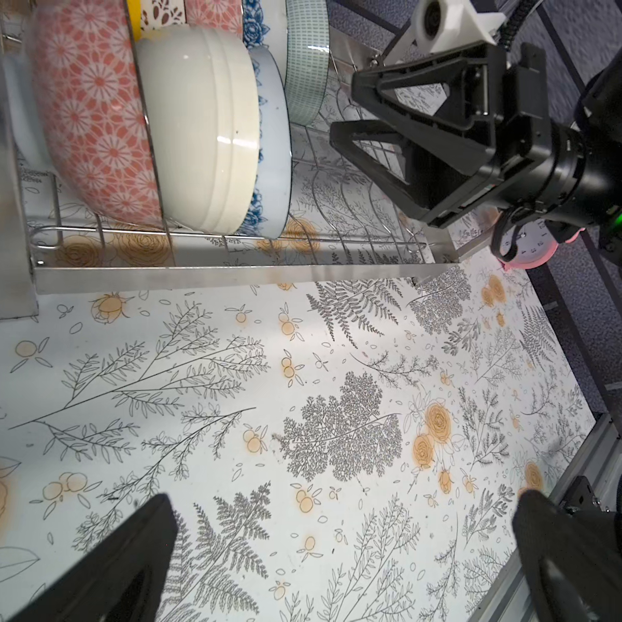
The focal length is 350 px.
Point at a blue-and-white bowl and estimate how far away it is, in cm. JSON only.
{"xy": [265, 218], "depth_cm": 22.7}
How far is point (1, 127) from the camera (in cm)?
10.9
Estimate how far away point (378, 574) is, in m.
0.283
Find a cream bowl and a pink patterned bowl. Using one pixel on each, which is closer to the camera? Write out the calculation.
Cream bowl: at (193, 61), depth ≈ 17.4 cm
Pink patterned bowl: at (85, 81), depth ≈ 14.7 cm
Depths: 14.7 < 17.4
Closer to the camera: pink patterned bowl
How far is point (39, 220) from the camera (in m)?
0.227
